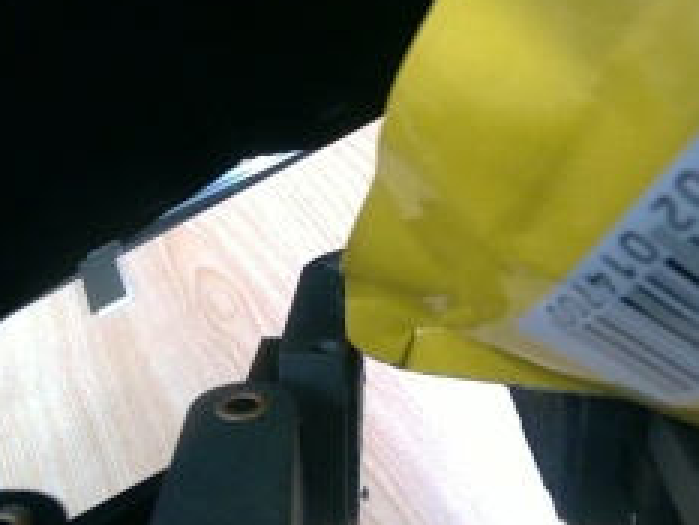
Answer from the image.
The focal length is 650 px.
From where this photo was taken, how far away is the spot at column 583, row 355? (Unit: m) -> 0.079 meters.
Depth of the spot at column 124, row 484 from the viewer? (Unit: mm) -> 279 millimeters.
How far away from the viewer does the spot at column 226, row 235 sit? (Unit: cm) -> 37.6 centimeters.
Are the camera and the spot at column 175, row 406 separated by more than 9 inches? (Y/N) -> Y.
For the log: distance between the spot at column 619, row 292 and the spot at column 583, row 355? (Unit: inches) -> 0.5 inches.
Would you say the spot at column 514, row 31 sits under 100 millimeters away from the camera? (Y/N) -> Y.
